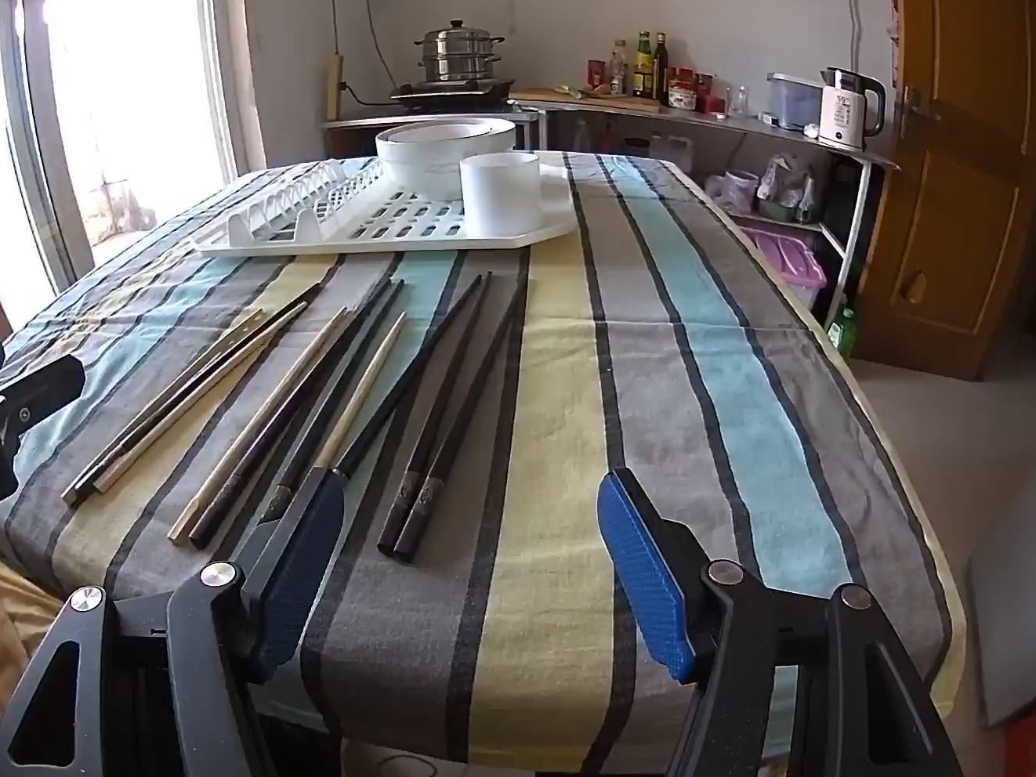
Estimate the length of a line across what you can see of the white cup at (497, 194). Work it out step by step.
Physical size ≈ 6.4 cm
Edges: (463, 198), (540, 191)
Size in the image = √((540 − 463)² + (198 − 191)²) = 77 px
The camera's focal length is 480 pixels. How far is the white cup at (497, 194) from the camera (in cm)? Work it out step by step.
Depth = focal length × physical size ÷ size in the image = 480 × 6.4 ÷ 77 = 39.9 cm
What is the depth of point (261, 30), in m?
1.09
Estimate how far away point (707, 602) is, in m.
0.07
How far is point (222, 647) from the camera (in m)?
0.05
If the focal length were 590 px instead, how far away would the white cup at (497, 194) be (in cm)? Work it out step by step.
Depth = focal length × physical size ÷ size in the image = 590 × 6.4 ÷ 77 = 49.0 cm
